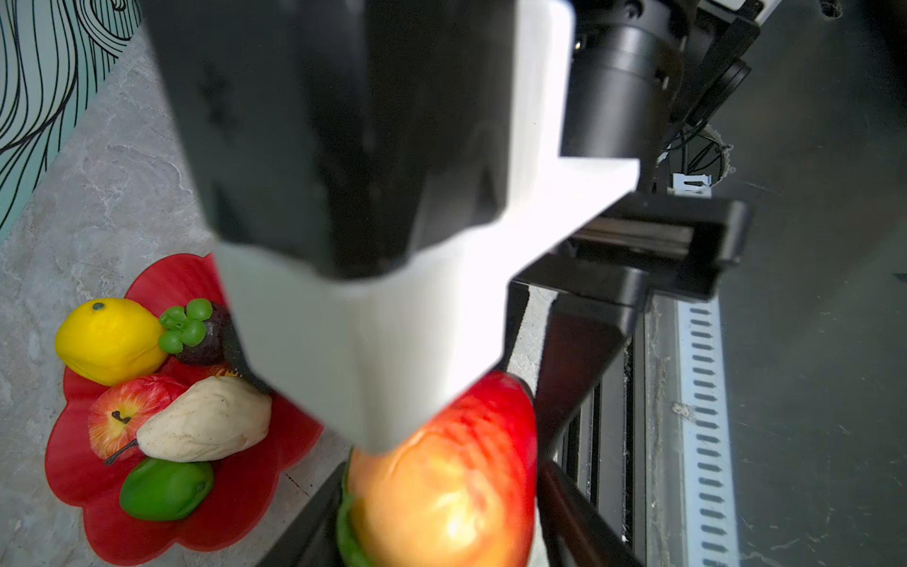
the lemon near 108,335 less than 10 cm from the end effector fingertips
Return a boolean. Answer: false
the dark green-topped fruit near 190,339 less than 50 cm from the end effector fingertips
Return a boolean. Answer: true
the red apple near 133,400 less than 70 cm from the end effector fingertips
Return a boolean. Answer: true
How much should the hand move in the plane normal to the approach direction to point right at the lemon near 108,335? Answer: left by 27.7 cm, down by 6.0 cm
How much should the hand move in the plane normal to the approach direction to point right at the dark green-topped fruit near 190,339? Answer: left by 22.6 cm, down by 7.5 cm
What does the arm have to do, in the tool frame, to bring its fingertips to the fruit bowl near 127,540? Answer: left by 25.0 cm, down by 18.8 cm, forward by 8.3 cm
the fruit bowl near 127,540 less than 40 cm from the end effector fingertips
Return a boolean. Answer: true
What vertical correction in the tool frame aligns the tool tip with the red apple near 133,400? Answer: down by 10.6 cm
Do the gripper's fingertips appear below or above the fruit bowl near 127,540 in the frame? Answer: above
